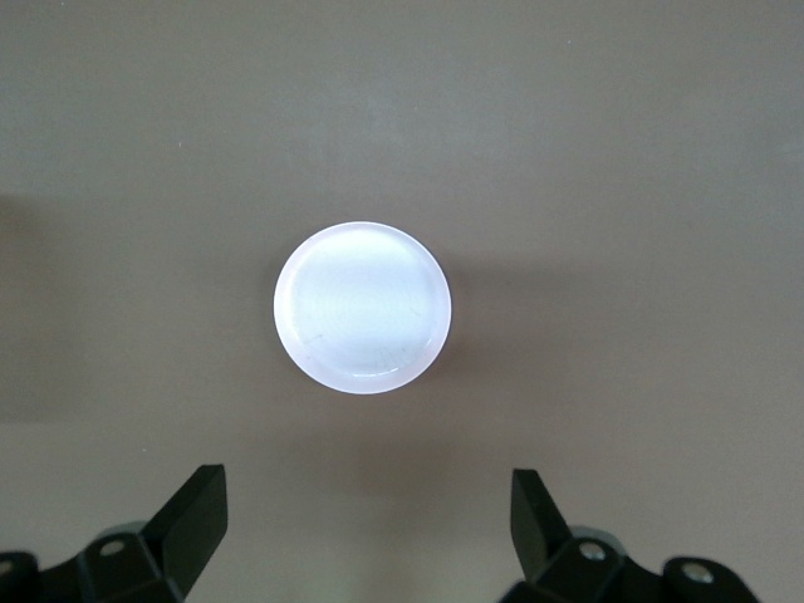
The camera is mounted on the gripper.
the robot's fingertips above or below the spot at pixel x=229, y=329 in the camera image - Below.
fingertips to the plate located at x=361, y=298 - Left 3.2 cm, up 2.4 cm, forward 35.9 cm.
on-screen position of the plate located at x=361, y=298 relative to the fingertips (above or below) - Above.
